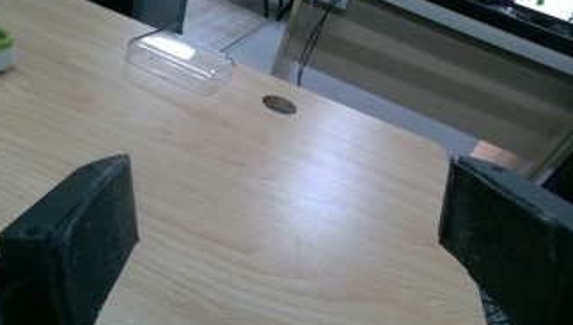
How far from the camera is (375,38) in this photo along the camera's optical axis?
128.9 cm

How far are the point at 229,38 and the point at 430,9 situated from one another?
1.278 m

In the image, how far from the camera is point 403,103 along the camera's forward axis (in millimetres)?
1381

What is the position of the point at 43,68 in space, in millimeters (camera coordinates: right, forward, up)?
(-270, 414, 105)

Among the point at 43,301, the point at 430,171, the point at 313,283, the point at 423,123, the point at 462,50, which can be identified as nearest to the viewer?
the point at 43,301

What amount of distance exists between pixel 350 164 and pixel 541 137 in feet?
3.969

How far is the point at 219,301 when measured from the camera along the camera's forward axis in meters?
0.257

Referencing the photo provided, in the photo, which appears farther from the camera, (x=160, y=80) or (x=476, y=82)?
(x=476, y=82)

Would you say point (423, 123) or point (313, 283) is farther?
point (423, 123)

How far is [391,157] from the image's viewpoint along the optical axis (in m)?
0.499

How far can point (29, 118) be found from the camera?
0.342 metres

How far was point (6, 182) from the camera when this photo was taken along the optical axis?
279mm

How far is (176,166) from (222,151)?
0.187 feet

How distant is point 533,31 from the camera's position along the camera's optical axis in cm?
121.4

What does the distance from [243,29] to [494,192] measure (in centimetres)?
249.4

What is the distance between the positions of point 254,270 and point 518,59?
1289 millimetres

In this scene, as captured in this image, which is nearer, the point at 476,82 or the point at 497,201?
the point at 497,201

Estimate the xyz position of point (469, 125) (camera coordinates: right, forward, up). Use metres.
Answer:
(0.636, 1.377, 0.130)

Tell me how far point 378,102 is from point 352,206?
3.655 feet

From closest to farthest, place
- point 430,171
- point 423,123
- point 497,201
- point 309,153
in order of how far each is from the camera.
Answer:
point 497,201 < point 309,153 < point 430,171 < point 423,123

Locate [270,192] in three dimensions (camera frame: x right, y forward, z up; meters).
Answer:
(-0.016, 0.367, -0.029)

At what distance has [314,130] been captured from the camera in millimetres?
491

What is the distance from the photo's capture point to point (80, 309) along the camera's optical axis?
6.8cm
